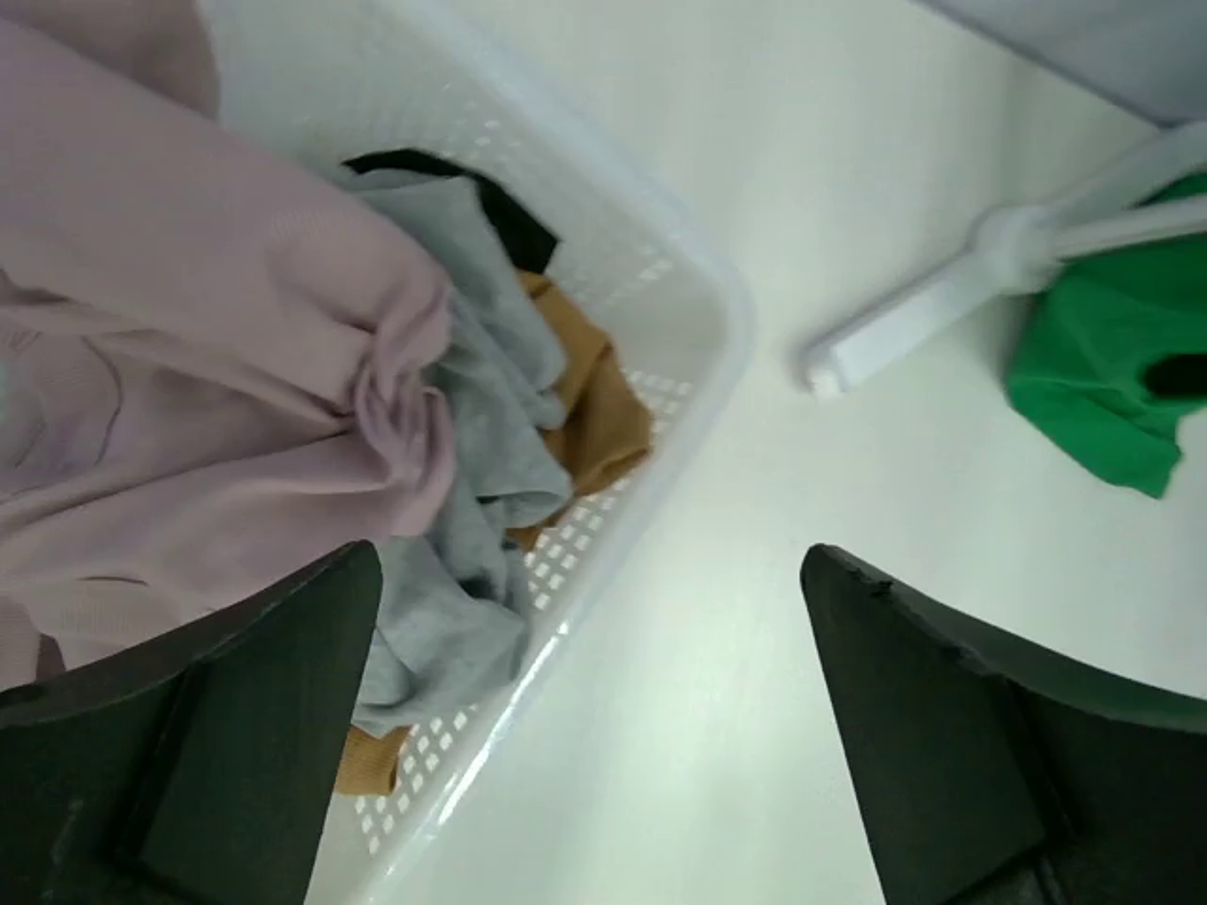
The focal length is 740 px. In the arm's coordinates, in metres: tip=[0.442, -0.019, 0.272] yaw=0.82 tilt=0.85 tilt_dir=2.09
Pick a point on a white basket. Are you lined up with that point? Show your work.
White basket: at (329, 80)
Where the gripper would land if lowered vertically: (477, 483)
Offset right in the picture ≈ -0.055 m
Offset up in the picture ≈ 0.169 m
Picture right, in the arm's axes = (cos(yaw), sin(yaw)) = (cos(0.82), sin(0.82)) = (0.682, 0.731)
Picture up, in the arm's axes = (-sin(yaw), cos(yaw)) = (-0.731, 0.682)
Move = offset right × picture right + offset up × picture up = -0.055 × (0.682, 0.731) + 0.169 × (-0.731, 0.682) = (-0.161, 0.075) m
Goal = tip + move = (0.442, -0.019) + (-0.161, 0.075) = (0.281, 0.056) m
Distance to move = √((-0.161)² + 0.075²) = 0.178 m
Lined up (within 0.02 m)? 0.178 ≥ 0.02, so no
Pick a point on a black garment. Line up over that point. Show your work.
Black garment: at (525, 236)
Where the gripper would land if lowered vertically: (477, 483)
Offset right in the picture ≈ 0.030 m
Offset up in the picture ≈ 0.109 m
Picture right, in the arm's axes = (cos(yaw), sin(yaw)) = (cos(0.82), sin(0.82)) = (0.682, 0.731)
Picture up, in the arm's axes = (-sin(yaw), cos(yaw)) = (-0.731, 0.682)
Move = offset right × picture right + offset up × picture up = 0.030 × (0.682, 0.731) + 0.109 × (-0.731, 0.682) = (-0.059, 0.096) m
Goal = tip + move = (0.442, -0.019) + (-0.059, 0.096) = (0.383, 0.077) m
Distance to move = √((-0.059)² + 0.096²) = 0.113 m
Lined up already (within 0.02 m)? 0.113 ≥ 0.02, so no
